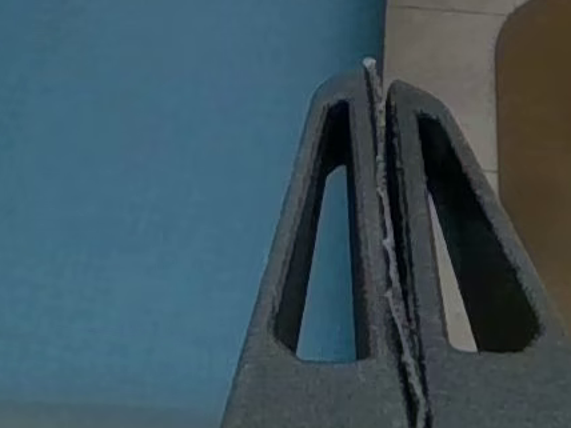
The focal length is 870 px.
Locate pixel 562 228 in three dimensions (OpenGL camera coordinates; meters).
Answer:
(0.362, -0.017, -1.139)

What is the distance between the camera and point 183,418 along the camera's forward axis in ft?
1.846

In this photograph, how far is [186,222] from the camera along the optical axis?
2.039 feet

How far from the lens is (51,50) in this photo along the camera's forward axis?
71.5cm

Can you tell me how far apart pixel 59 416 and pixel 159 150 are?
20.2 centimetres

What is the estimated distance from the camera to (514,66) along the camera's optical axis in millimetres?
1290

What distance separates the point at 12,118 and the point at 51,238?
0.120 m

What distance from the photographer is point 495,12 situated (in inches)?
53.07

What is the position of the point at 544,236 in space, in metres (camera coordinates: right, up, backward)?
(0.338, -0.027, -1.135)

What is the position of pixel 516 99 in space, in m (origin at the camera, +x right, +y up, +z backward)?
(0.338, 0.169, -1.254)

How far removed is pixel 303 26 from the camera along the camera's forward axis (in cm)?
73.3

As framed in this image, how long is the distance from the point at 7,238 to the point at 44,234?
26mm

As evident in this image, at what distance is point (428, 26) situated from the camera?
4.375ft

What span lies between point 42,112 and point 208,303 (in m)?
0.217

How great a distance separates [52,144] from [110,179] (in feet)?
0.192

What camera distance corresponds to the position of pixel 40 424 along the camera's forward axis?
59.3cm

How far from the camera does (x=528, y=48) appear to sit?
1.310 m
